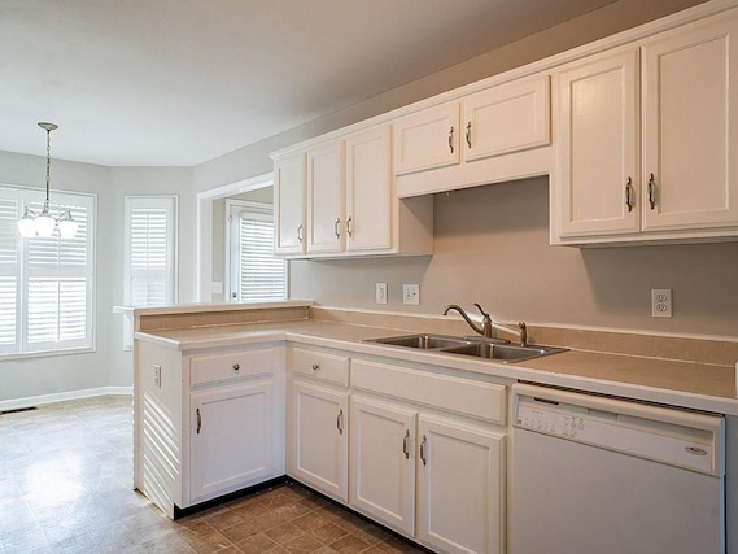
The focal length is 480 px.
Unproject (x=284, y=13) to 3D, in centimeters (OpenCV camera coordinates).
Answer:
(-39, -123, 224)

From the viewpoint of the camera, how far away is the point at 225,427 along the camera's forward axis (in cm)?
259

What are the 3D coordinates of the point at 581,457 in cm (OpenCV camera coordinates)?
(69, 59, 154)

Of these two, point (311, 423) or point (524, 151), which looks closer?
point (524, 151)

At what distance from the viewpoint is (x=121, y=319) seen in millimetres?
5312

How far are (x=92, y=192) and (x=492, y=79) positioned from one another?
184 inches

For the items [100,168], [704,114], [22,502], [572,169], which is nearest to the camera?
[704,114]

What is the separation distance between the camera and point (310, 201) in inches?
125

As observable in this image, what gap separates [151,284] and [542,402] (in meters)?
4.76

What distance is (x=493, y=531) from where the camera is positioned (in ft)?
5.92

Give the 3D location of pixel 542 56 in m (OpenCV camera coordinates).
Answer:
(0.86, -1.10, 2.36)

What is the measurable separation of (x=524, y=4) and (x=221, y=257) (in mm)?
3973

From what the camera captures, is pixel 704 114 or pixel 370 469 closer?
pixel 704 114

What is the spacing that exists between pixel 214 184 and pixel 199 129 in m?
0.99

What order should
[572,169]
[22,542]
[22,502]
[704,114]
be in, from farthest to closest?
[22,502] > [22,542] > [572,169] > [704,114]

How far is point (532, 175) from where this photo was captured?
2.01 meters

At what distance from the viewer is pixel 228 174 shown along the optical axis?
4.74 meters

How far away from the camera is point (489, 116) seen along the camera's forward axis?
2.15 m

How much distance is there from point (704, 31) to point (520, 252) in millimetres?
1143

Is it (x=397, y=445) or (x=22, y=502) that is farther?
(x=22, y=502)

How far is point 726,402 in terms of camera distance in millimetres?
1280

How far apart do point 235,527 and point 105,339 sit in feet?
12.2

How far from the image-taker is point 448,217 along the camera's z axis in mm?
2745
